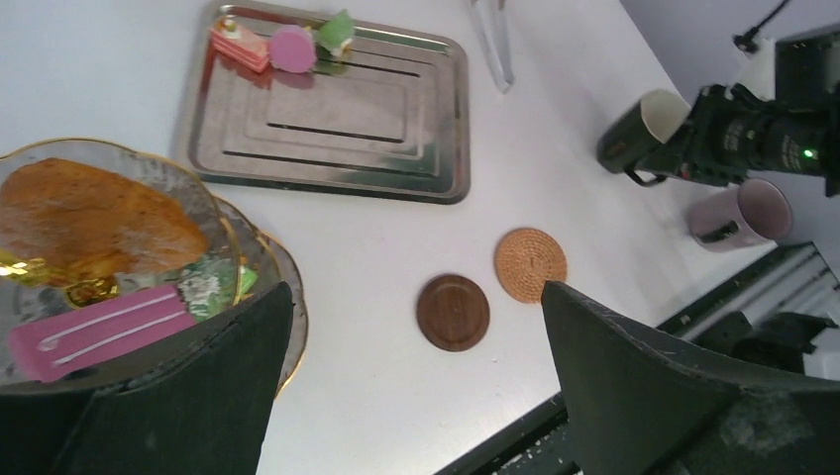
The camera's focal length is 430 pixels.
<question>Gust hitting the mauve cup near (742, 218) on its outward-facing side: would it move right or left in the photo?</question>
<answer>left</answer>
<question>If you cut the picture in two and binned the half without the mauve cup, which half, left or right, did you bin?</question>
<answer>left</answer>
